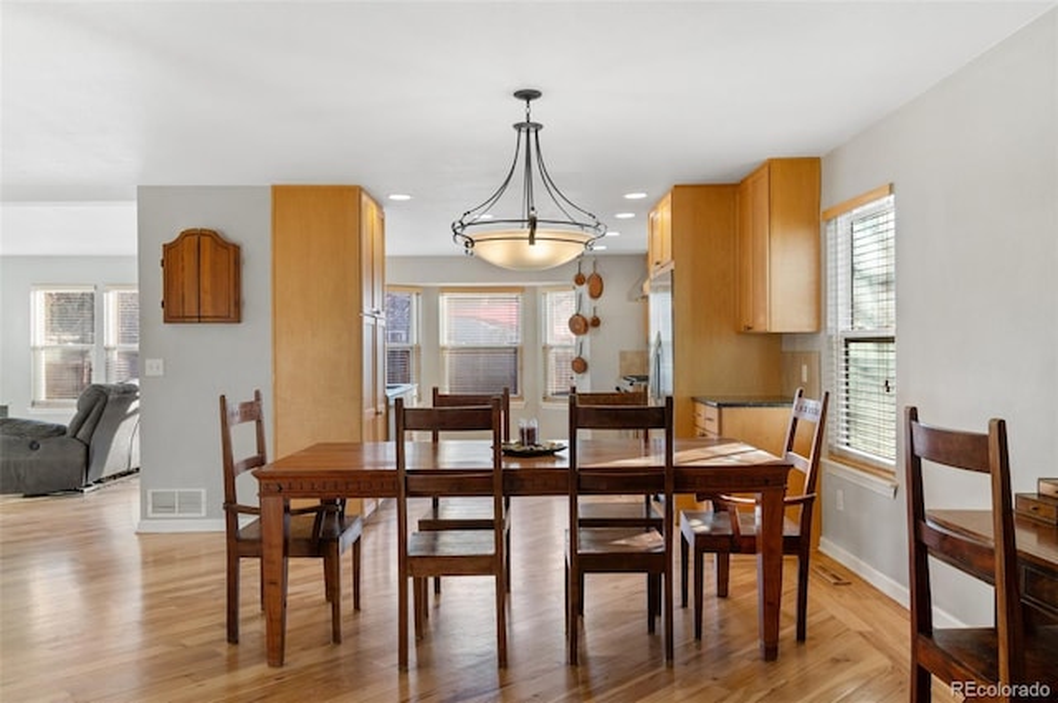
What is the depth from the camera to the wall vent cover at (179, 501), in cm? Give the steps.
Edge pixels: (145, 502), (205, 502)
True size across the line of sight ≈ 41.2 cm
Size in the image = 205 - 145 = 60 px
Focal length ≈ 770 px
Depth = focal length * true size / size in the image = 770 * 41.2 / 60 = 528.7 cm
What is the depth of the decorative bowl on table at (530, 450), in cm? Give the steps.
Edge pixels: (502, 450), (566, 448)
True size across the line of sight ≈ 27.6 cm
Size in the image = sqrt((566 - 502)^2 + (450 - 448)^2) = 64 px
Depth = focal length * true size / size in the image = 770 * 27.6 / 64 = 332.1 cm
